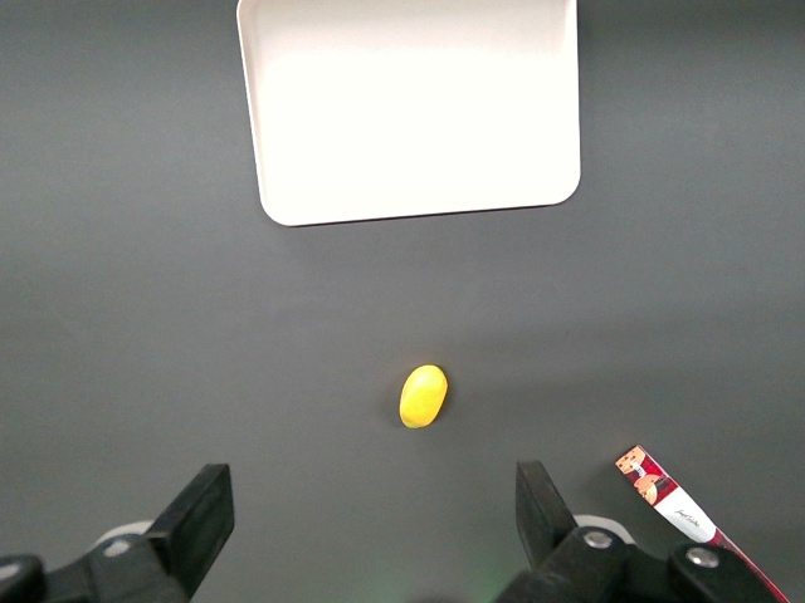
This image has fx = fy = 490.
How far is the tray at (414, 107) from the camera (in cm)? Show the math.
Physical size: about 38.3 cm
Edges: (250, 113), (579, 107)
Apparent size = sqrt((579 - 250)^2 + (113 - 107)^2) = 329 px
Distance = focal length * physical size / apparent size = 490 * 38.3 / 329 = 57.0 cm
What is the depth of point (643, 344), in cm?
62.6
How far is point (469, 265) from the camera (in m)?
0.60
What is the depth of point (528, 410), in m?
0.64
